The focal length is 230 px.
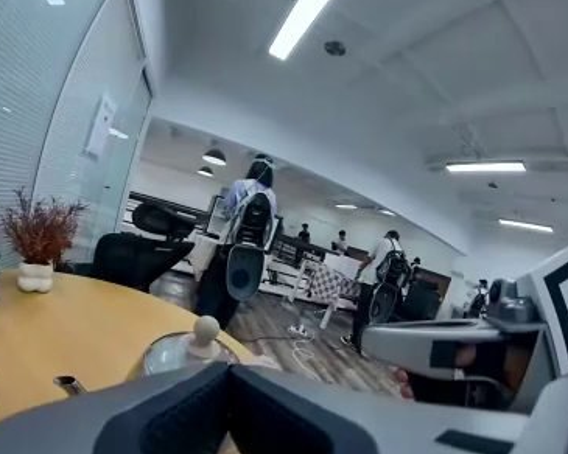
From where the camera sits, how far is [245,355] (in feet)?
1.808

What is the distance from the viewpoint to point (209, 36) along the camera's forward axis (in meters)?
2.846

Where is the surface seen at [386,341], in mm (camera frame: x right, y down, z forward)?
(78, 81, 160)

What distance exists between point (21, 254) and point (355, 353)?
3020 millimetres

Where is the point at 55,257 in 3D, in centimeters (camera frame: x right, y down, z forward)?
(-57.0, 6.4, 41.5)

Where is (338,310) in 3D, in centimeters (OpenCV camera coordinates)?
(103.4, 149.5, 420.8)

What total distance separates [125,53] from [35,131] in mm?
1151

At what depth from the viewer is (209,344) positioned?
18.2 centimetres

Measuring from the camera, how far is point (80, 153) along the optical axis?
1.180m

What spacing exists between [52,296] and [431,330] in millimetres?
745

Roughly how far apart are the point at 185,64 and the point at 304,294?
13.090 ft

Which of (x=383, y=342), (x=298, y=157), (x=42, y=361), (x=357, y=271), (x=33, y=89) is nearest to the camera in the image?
(x=383, y=342)

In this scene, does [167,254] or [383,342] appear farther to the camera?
[167,254]

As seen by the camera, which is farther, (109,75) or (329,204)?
(329,204)

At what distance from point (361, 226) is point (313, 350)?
11.885ft

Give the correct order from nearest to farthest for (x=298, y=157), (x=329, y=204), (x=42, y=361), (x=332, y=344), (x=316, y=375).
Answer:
(x=42, y=361)
(x=316, y=375)
(x=332, y=344)
(x=298, y=157)
(x=329, y=204)

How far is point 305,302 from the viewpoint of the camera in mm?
3994

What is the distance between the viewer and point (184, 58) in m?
2.819

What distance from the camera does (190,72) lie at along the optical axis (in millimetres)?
2889

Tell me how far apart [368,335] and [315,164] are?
12.523ft

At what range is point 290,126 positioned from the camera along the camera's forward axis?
140.57 inches

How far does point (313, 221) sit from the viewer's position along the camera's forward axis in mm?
4964

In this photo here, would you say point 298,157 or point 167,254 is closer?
point 167,254
